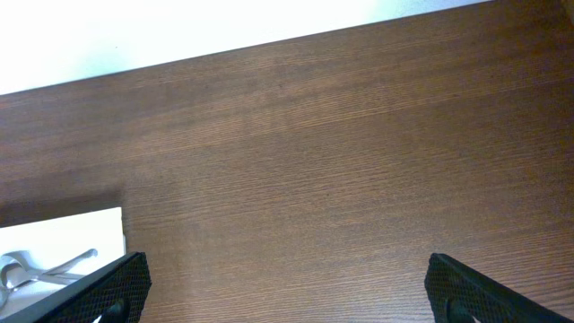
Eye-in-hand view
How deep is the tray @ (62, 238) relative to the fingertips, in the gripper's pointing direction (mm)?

235

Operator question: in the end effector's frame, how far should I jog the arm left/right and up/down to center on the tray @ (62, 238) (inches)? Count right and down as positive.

(-11.8, 7.3)

